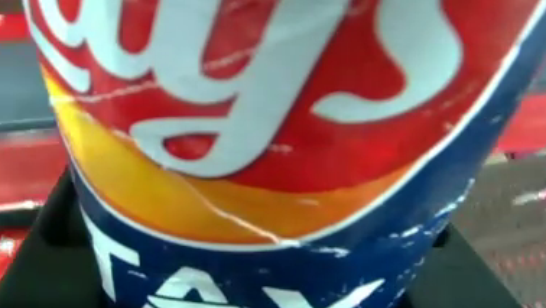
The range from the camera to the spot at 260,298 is 2.7 inches.
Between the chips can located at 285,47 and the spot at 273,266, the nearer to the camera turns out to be the chips can located at 285,47.
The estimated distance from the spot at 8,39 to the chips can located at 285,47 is 9.8 inches.
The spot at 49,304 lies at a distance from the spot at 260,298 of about 1.3 inches.
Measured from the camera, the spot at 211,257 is 2.5 inches away.
